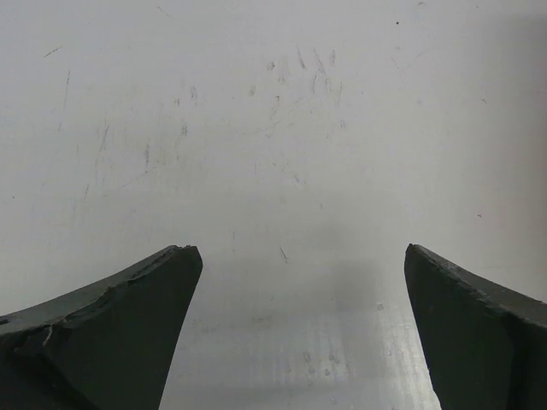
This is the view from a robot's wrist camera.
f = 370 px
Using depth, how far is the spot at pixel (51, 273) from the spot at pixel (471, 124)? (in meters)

roughly 0.257 m

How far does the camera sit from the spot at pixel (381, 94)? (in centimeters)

Its depth is about 22.9 cm.

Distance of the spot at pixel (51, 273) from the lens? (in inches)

Approximately 8.2 in.

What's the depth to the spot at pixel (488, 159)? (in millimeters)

Looks like 211 mm.

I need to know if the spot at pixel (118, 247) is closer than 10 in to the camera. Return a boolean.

true

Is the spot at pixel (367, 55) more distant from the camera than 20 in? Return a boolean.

false

